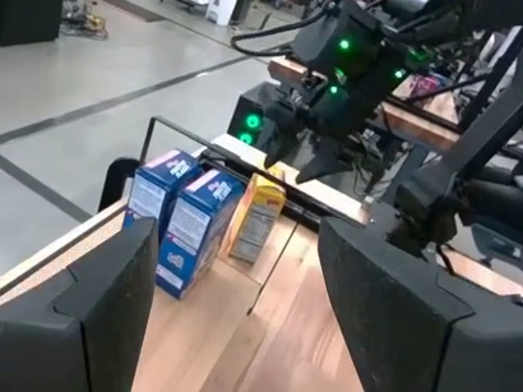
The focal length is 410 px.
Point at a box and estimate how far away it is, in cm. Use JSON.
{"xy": [169, 173], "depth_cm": 40.7}
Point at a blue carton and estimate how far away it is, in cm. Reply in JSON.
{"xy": [208, 198], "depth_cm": 39.2}
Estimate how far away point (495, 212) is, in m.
1.72
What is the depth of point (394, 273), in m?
0.07
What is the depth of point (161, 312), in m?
0.42
